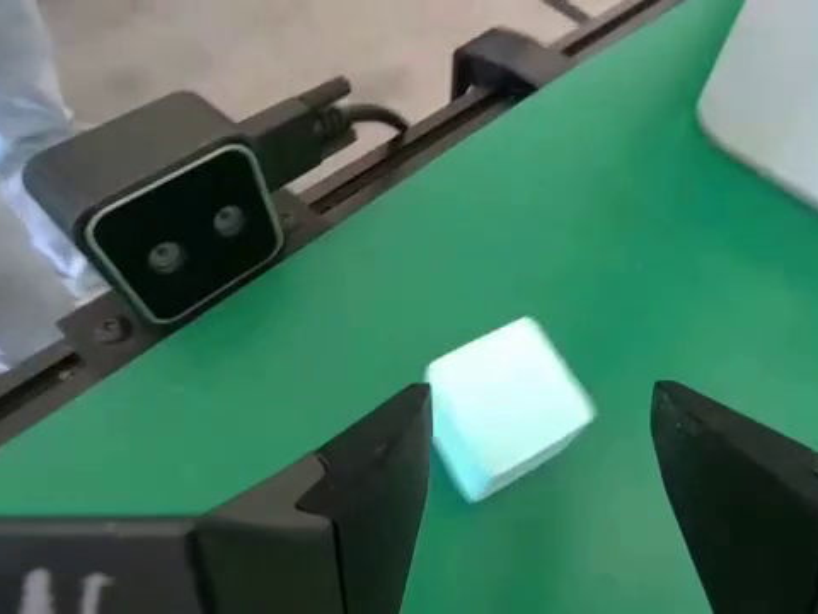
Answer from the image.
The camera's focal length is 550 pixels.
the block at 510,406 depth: 13 centimetres
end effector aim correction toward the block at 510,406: Left: 1 centimetre, down: 1 centimetre
